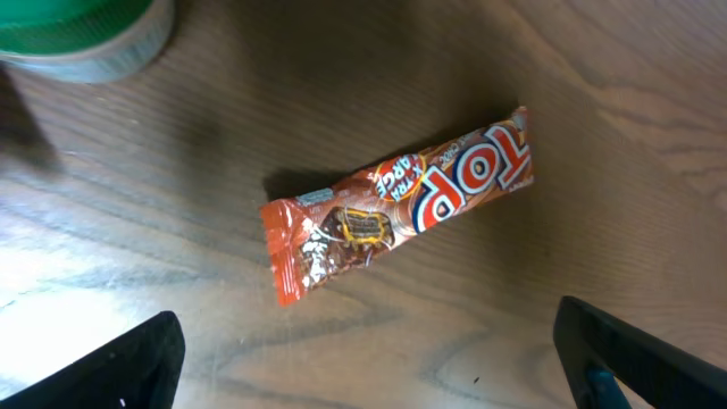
(1) What horizontal direction, left or right, takes the small round container at (86,41) to the red-orange packet in this picture?
[A] left [B] right
Solution: [B]
(2) To reach the small round container at (86,41), does the gripper need to move down or up in the image?
[A] up [B] down
Solution: [A]
(3) Tell me whether the small round container at (86,41) has to head closer to the camera or farther from the camera to reach the red-orange packet.
[A] farther [B] closer
Solution: [A]
